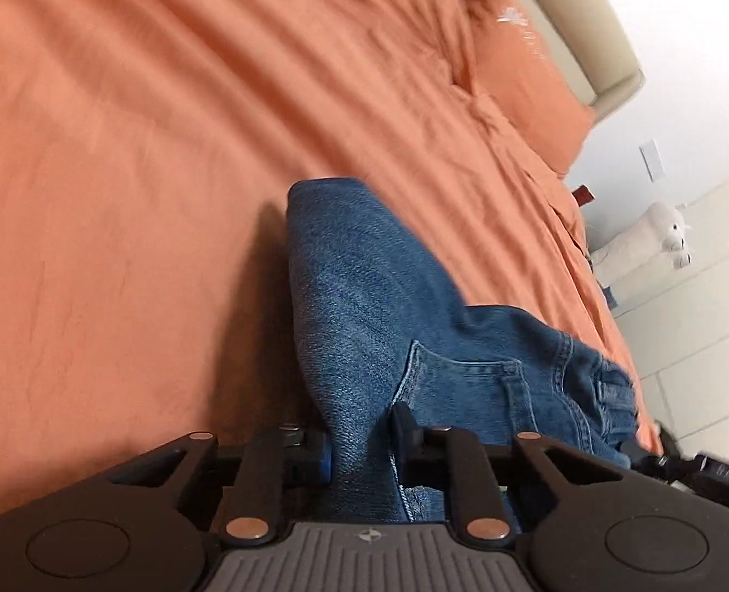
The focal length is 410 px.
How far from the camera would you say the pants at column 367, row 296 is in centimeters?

16.1 centimetres

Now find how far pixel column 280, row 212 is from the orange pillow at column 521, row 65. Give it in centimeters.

100.3 centimetres

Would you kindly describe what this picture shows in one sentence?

A black gripper is over a blue denim garment on a bed with orange bedding, with an orange pillow and a white plush toy in the background.

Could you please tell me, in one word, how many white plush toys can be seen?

One

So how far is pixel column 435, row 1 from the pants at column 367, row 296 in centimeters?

78.1 centimetres

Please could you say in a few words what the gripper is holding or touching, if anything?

A blue denim garment

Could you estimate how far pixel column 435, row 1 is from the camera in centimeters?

65.6 centimetres

